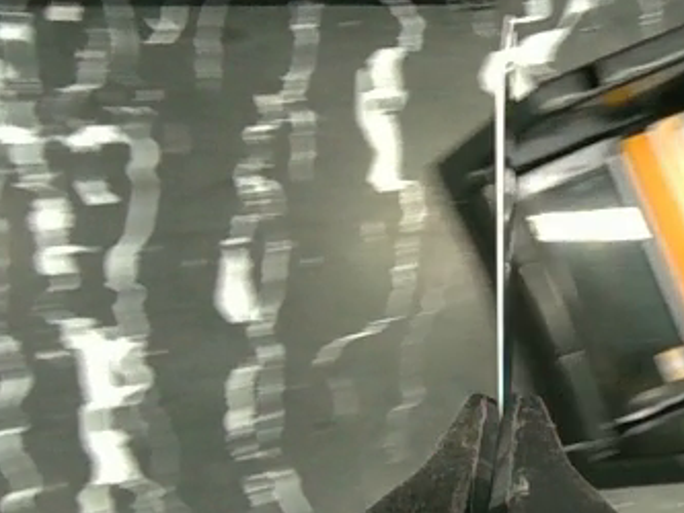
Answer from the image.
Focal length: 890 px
How far back from the lens is point (424, 74) (cm)? Digits only. Answer: 33.4
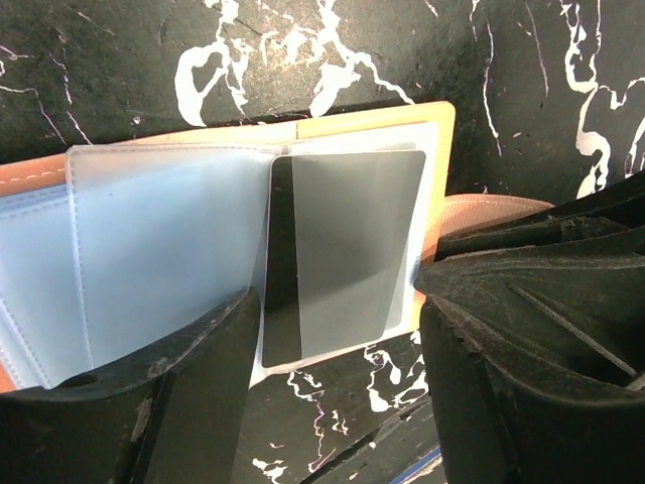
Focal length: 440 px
How far back from the lens is point (487, 268) (cm)? Digits only. Answer: 15.4
